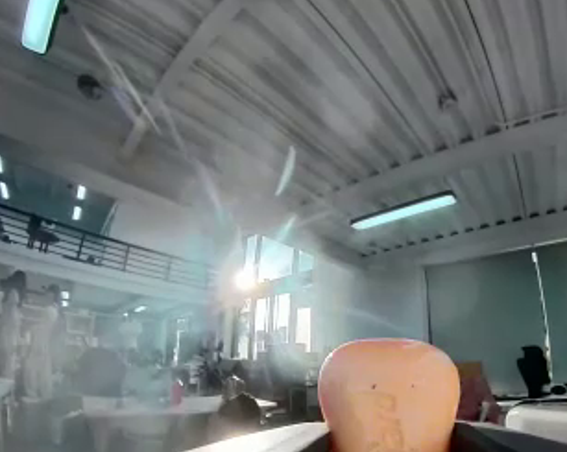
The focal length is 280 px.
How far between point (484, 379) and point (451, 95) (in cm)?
334.7

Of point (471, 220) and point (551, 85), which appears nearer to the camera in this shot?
point (551, 85)

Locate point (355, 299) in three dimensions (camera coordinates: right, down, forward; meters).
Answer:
(1.234, 1.302, 4.758)

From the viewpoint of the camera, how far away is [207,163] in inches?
126.06

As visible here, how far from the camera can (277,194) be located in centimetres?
362.4

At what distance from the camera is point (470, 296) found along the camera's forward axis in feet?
12.105

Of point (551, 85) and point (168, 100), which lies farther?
point (168, 100)

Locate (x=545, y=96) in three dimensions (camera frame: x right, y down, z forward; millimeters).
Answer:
(2034, -1269, 1648)

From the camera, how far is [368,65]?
77.85 inches

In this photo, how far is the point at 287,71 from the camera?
7.042 ft

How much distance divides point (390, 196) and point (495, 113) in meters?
1.619

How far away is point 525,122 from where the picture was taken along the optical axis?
1953mm

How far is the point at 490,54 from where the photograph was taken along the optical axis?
1.575 meters

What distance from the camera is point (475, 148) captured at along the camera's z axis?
2.320m

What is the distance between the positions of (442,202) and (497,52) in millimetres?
1543

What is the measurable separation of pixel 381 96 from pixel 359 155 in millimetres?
771

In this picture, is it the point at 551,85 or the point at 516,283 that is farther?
the point at 516,283

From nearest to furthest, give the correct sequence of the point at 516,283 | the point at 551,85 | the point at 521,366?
1. the point at 551,85
2. the point at 521,366
3. the point at 516,283

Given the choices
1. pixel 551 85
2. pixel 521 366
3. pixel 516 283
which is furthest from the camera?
pixel 516 283

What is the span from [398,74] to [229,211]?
2518 mm

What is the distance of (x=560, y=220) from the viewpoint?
2.899m

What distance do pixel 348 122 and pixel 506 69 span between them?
1.402 meters

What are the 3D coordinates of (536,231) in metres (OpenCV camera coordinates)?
(3.775, -0.114, 3.142)
